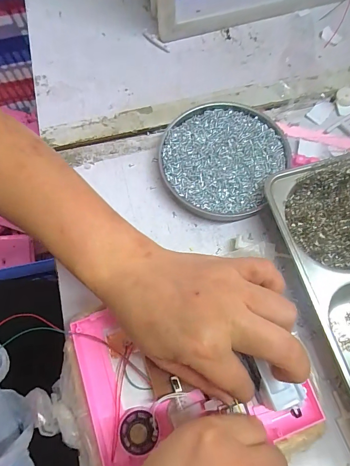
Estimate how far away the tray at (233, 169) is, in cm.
33.5
